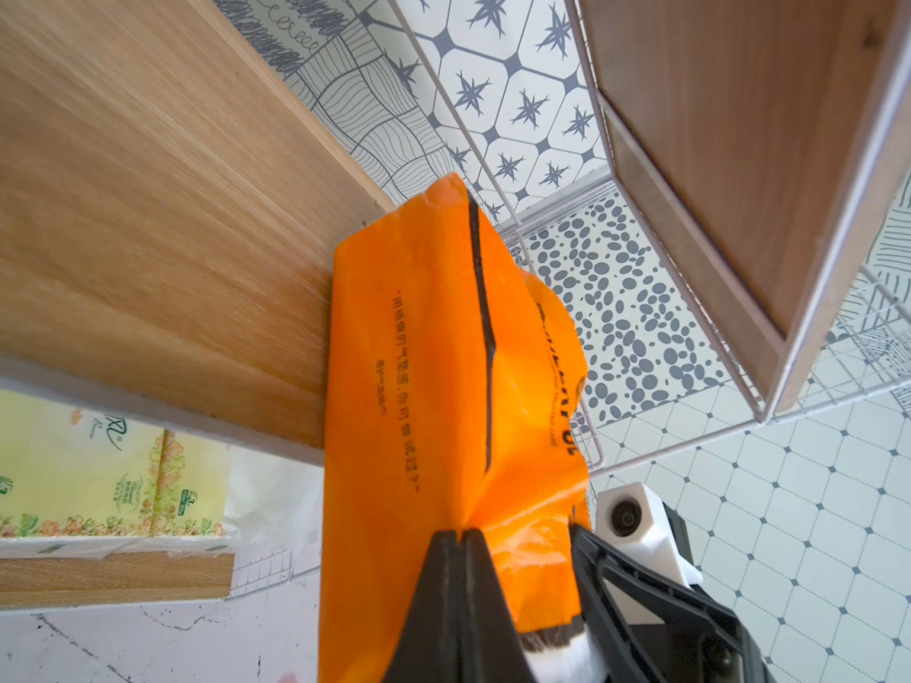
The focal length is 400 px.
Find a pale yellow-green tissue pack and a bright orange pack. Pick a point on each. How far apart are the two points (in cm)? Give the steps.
Pale yellow-green tissue pack: at (47, 473), depth ~ 21.3 cm
Bright orange pack: at (457, 362), depth ~ 10.9 cm
Offset in the image plane ~ 22.9 cm
Depth offset = 21.3 - 10.9 = 10.4 cm
Distance = sqrt(offset in the image plane**2 + depth offset**2) = sqrt(22.9**2 + 10.4**2) = 25.2 cm
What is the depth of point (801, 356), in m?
0.143
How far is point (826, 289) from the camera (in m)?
0.107
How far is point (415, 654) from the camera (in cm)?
6.1
